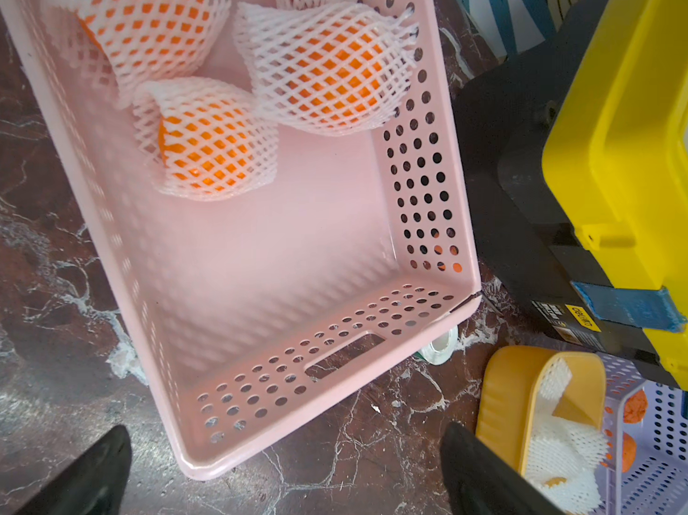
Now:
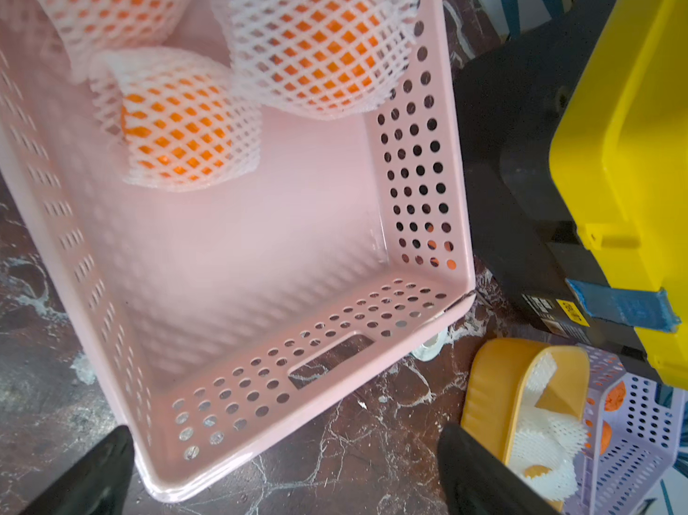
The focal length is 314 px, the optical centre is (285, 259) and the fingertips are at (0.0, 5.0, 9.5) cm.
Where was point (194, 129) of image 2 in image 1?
[221, 145]
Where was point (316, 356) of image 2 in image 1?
[330, 353]
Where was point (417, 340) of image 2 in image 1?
[425, 338]
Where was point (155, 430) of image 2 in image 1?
[183, 416]
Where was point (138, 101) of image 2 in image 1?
[176, 122]
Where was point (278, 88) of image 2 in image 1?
[293, 109]
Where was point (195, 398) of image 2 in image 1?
[218, 392]
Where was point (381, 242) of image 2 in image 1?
[390, 250]
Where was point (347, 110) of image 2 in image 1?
[356, 127]
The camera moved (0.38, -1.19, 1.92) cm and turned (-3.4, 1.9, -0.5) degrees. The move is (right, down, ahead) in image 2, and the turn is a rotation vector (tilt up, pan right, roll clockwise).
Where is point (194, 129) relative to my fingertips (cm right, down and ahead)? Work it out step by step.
Match in image 1: (221, 145)
Lens distortion: small
With the camera's turn undone = (221, 145) rotated by (3.4, -1.9, 0.5) degrees = (210, 122)
Disparity in x = 210 − 194 = 16 px
Pixels from centre = 210 − 285 = -75 px
Depth = (focal length × move right − pixels from centre × move ahead) ÷ disparity = (314 × 0.38 − (-75) × 1.92) ÷ 16 = (119.32 − (-144)) ÷ 16 = 263.32 ÷ 16 = 16.5 cm
Right of the camera ≈ -4.8 cm
Down from the camera ≈ -6.4 cm
Offset = (right, down, depth) − fingertips = (-4.8, -6.4, 16.5) − (0.0, 5.0, 9.5) = (-4.8, -11.4, 7.0) cm
Between the fingers? no
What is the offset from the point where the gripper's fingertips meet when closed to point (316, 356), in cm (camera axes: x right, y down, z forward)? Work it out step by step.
Match in image 1: (330, 353)
Lens distortion: small
With the camera's turn undone = (330, 353) rotated by (3.4, -1.9, 0.5) degrees = (318, 333)
Disparity in y = 333 − 356 = -23 px
Pixels from centre = 333 − 259 = 74 px
Depth = (focal length × move down − pixels from centre × move ahead) ÷ disparity = (314 × (-1.19) − 74 × 1.92) ÷ (-23) = (-373.66 − 142.08) ÷ (-23) = -515.74 ÷ (-23) = 22.4 cm
Right of the camera ≈ 2.2 cm
Down from the camera ≈ 6.5 cm
Offset = (right, down, depth) − fingertips = (2.2, 6.5, 22.4) − (0.0, 5.0, 9.5) = (2.2, 1.5, 12.9) cm
Between the fingers? no
